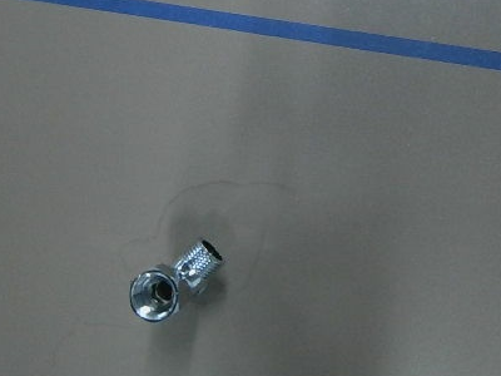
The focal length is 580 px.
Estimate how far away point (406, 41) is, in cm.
33.0
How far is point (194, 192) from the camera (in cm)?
33.5
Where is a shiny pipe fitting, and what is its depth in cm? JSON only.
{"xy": [154, 290], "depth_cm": 28.8}
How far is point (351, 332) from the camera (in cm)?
31.9
